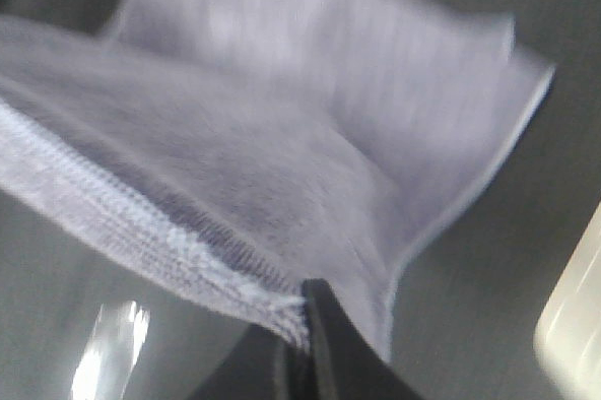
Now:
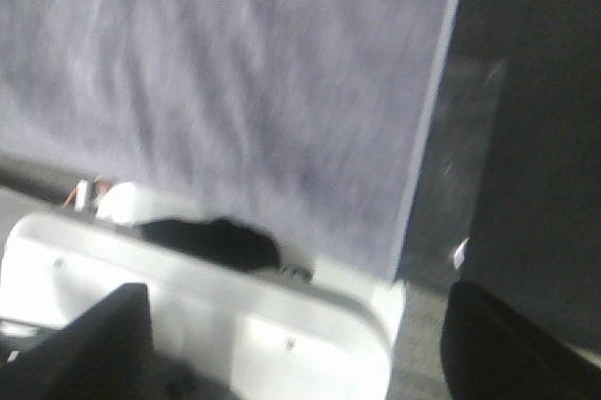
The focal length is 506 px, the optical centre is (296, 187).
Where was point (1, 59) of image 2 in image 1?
[17, 345]
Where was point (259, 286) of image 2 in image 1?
out of view
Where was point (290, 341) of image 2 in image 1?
out of view
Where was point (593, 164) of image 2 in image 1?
out of view
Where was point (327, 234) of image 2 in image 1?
out of view
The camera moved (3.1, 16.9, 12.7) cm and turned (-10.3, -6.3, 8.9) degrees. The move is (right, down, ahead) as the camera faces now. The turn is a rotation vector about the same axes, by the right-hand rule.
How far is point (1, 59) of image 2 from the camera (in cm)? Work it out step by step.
Same point in image 1: (17, 345)
Lens distortion: small
Corrected for the turn = (17, 345) rotated by (10.3, 6.3, -8.9) degrees = (114, 278)
Parallax in y = 278 - 59 = 219 px
Pixels from centre = 278 - 187 = 91 px
Depth = (focal length * move down - pixels from centre * move ahead) / parallax = (506 * 16.9 - 91 * 12.7) / 219 = (8551.4 - 1155.7) / 219 = 7395.7 / 219 = 33.8 cm
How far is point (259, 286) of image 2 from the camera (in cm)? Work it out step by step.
Same point in image 1: out of view, so can't triangulate
Depth by eye ~ 58.1 cm
